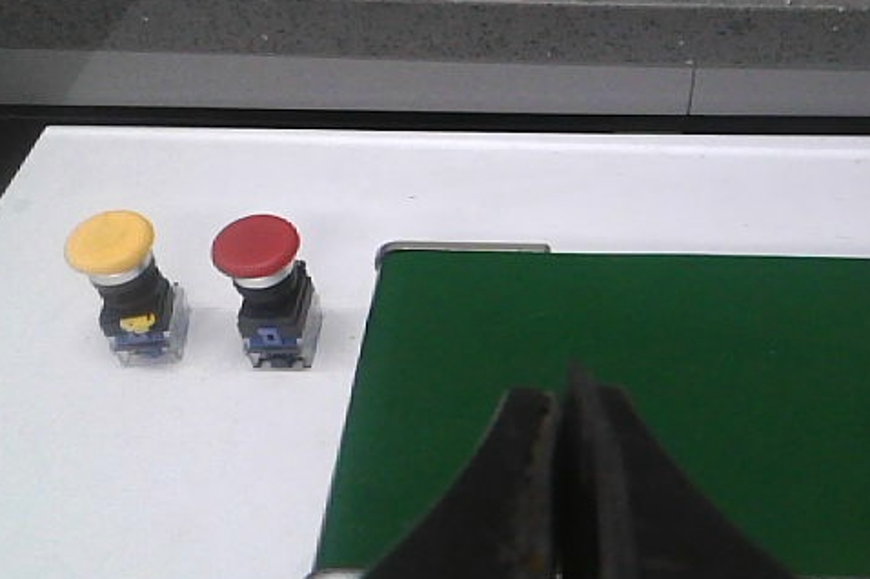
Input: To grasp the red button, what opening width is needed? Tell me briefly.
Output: The red button: about 3.7 cm.
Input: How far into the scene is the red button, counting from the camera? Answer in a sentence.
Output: I'd say 40.3 cm.
